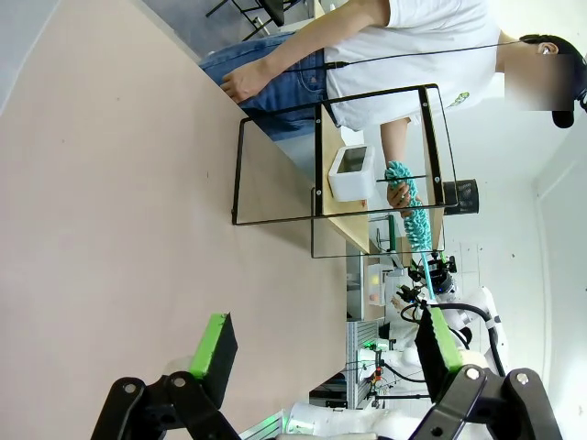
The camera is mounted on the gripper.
Query: Could you work out the distance between the spot at [232, 408] and the spot at [111, 325]? Answer in centimeters.
Result: 28.8 cm
Query: Could you work out the distance between the spot at [550, 360] and the spot at [74, 157]? Answer in centimeters.
Result: 393.1 cm
Query: Could you work out the distance between the spot at [411, 43] and the spot at [42, 214]? Answer in centimeters.
Result: 73.9 cm
